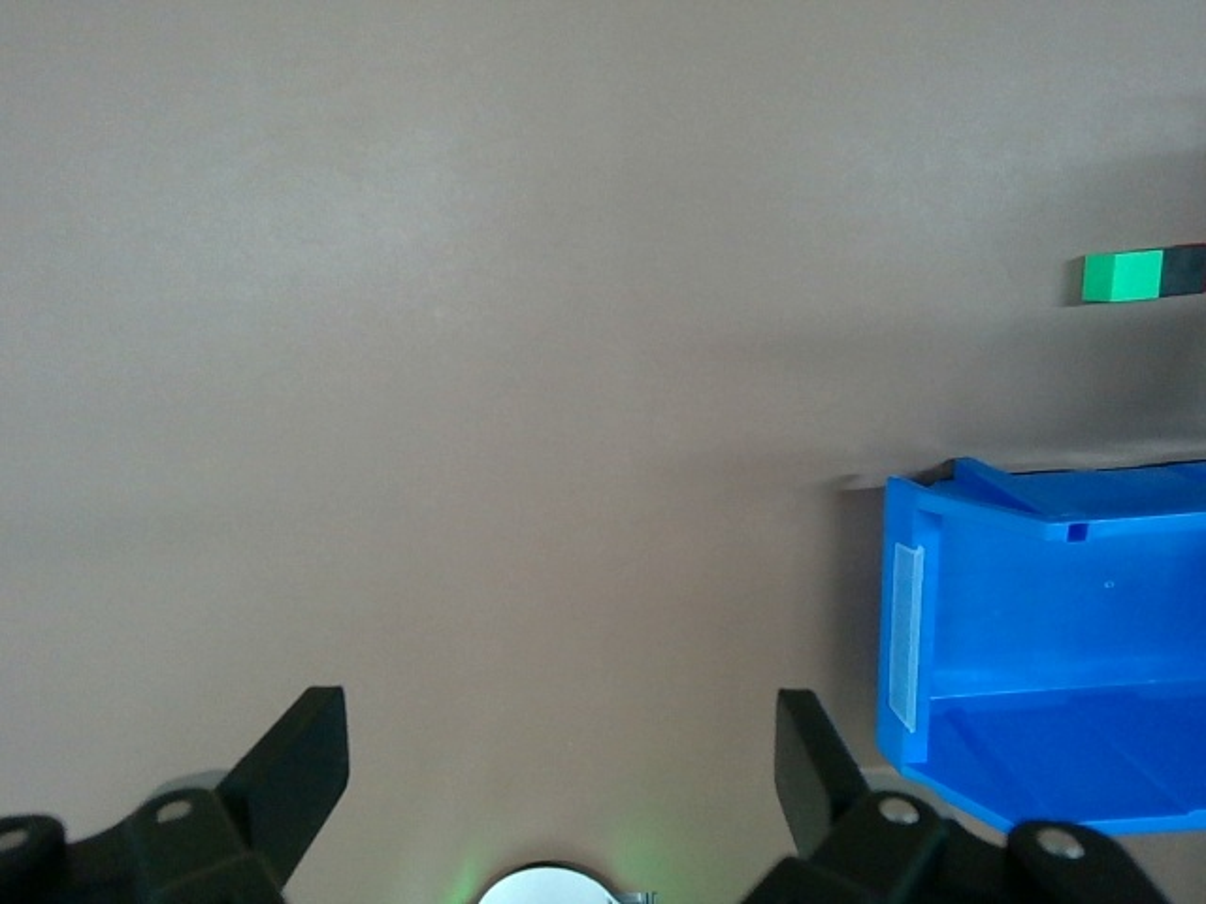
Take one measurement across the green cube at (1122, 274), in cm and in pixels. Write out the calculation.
True size ≈ 3.4 cm
Edges: (1121, 253), (1125, 300)
Apparent size = √((1125 − 1121)² + (300 − 253)²) = 47 px
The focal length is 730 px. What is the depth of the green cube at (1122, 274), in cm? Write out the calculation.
Depth = focal length × true size / apparent size = 730 × 3.4 / 47 = 52.8 cm
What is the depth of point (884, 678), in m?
0.608
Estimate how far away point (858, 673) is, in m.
0.640
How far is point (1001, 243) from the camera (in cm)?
55.2
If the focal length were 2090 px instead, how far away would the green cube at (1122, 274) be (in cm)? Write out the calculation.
Depth = focal length × true size / apparent size = 2090 × 3.4 / 47 = 151.2 cm
